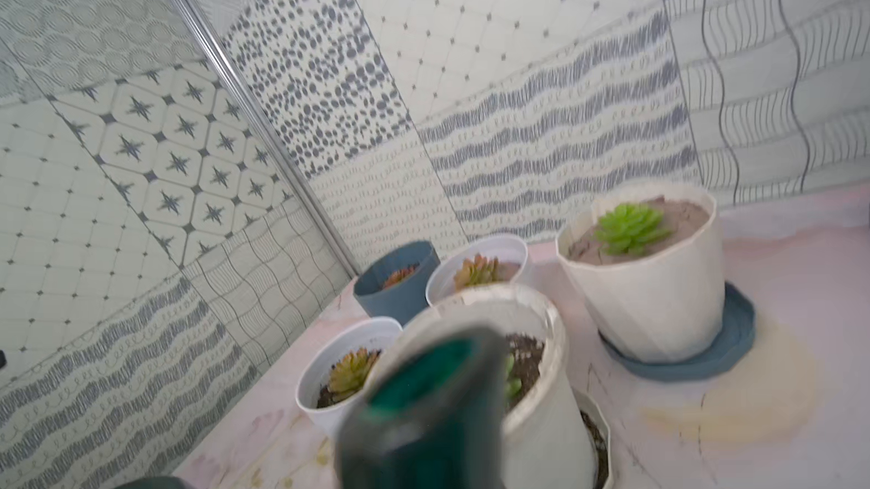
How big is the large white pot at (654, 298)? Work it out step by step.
Physical size ≈ 17.2 cm
Opposite edges: (635, 183), (646, 362)
Size in pixels = √((646 - 635)² + (362 - 183)²) = 179 px
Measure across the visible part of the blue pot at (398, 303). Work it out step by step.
Physical size ≈ 12.3 cm
Opposite edges: (366, 312), (436, 254)
Size in pixels = √((436 - 366)² + (312 - 254)²) = 91 px
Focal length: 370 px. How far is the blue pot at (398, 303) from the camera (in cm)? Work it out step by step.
Distance from the camera = focal length · physical size / size in pixels = 370 · 12.3 / 91 = 50.0 cm
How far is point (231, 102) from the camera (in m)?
0.873
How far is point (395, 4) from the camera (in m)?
0.609
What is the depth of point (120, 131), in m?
0.698
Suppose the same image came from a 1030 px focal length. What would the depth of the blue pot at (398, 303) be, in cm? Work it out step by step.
Distance from the camera = focal length · physical size / size in pixels = 1030 · 12.3 / 91 = 139.2 cm
